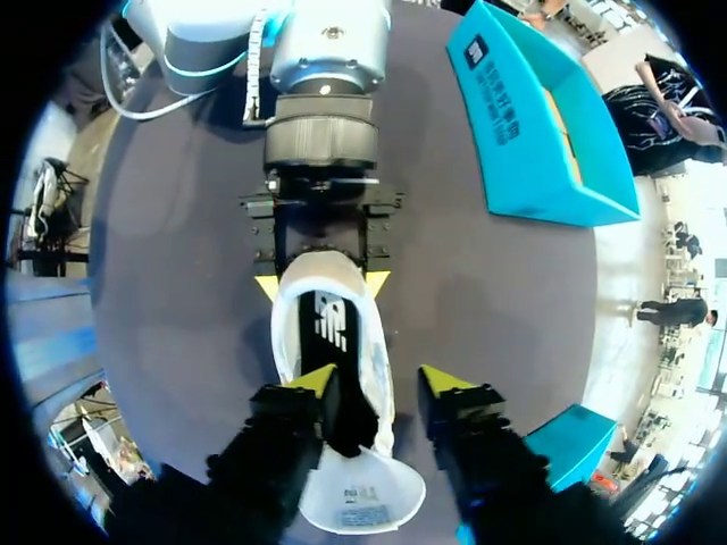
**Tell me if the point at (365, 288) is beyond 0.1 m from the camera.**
Yes.

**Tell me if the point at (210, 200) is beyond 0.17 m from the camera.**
Yes.

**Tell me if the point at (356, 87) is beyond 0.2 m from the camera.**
No.

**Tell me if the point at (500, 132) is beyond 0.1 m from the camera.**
Yes.

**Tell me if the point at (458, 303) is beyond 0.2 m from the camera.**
Yes.

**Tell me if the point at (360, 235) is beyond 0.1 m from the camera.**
Yes.

